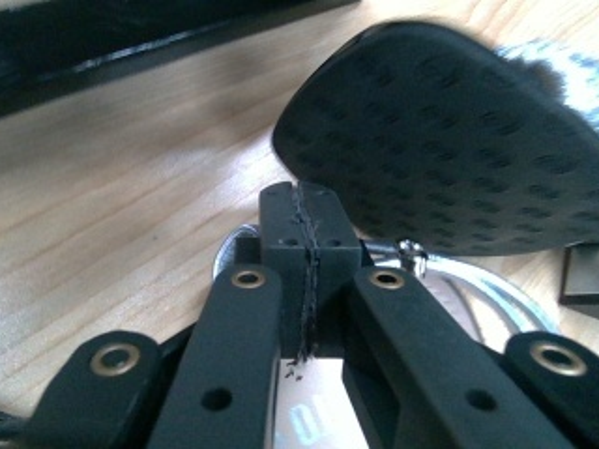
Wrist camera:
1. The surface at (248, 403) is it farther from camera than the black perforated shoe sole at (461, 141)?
No.
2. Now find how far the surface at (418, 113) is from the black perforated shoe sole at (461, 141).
0.013 m.
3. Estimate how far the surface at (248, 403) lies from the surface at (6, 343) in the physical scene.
0.098 m.
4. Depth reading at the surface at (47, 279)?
0.119 m.
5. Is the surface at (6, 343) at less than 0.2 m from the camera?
Yes.
